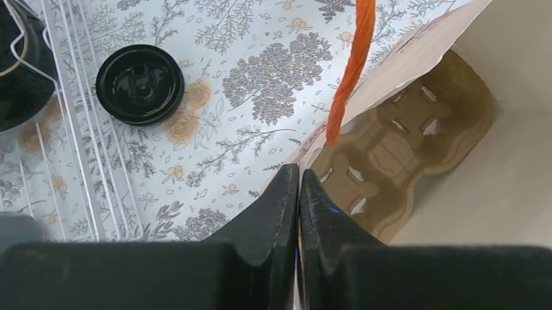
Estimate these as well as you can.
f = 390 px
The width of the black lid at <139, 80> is 9 cm.
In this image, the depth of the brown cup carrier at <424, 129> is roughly 39 cm.
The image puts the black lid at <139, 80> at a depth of 44 cm.
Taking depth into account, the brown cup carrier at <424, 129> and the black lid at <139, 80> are 31 cm apart.
